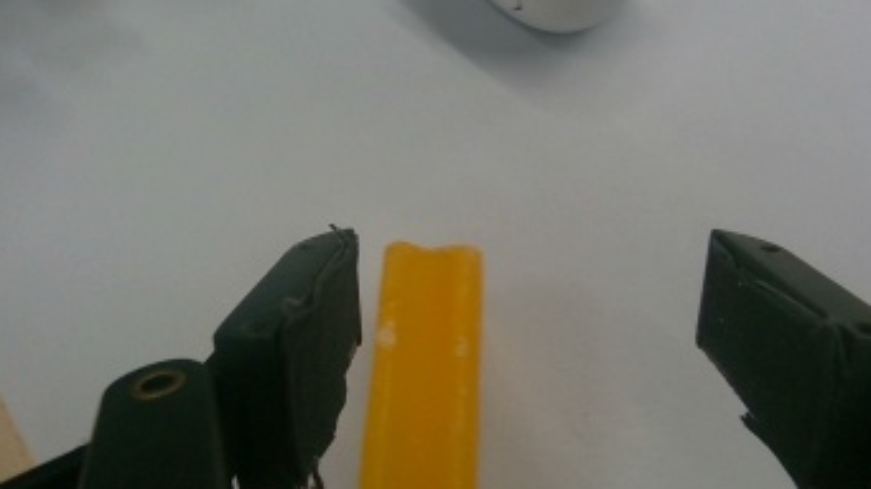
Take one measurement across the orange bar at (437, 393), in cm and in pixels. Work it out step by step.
Real size ≈ 2.7 cm
Endpoints: (372, 391), (476, 395)
Apparent size = √((476 - 372)² + (395 - 391)²) = 104 px
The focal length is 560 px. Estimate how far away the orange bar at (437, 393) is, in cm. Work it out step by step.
Distance from the camera = focal length × real size / apparent size = 560 × 2.7 / 104 = 14.5 cm
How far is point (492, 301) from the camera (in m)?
0.220
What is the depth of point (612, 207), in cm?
23.6
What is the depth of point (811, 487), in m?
0.072
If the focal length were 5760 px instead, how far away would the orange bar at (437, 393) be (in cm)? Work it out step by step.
Distance from the camera = focal length × real size / apparent size = 5760 × 2.7 / 104 = 149.5 cm
